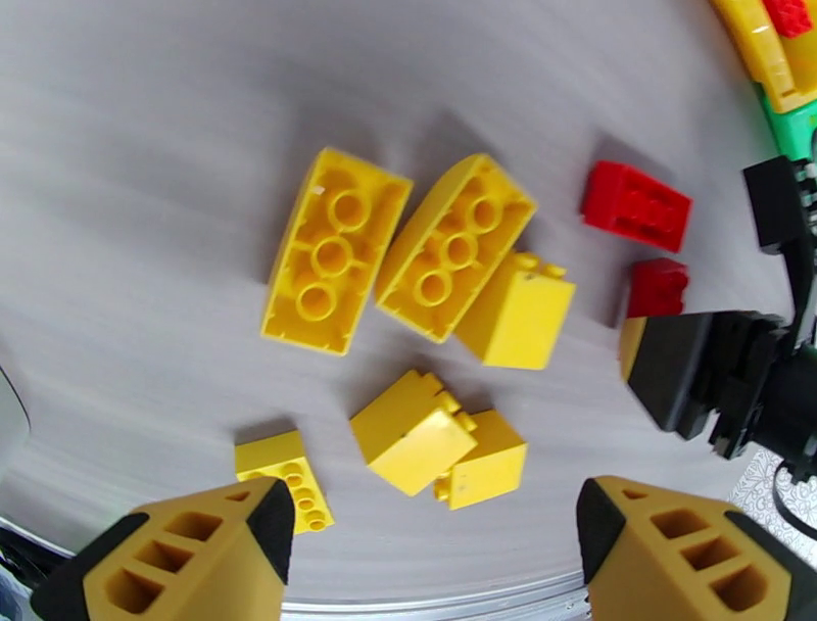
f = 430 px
Q1. Would someone who claims the larger red lego near (628, 203) lies left of the image centre be mistaken?
A1. Yes.

Q2. Which way should the camera pan to push the larger red lego near (628, 203) further from the centre of the view, left or right?
A2. Left.

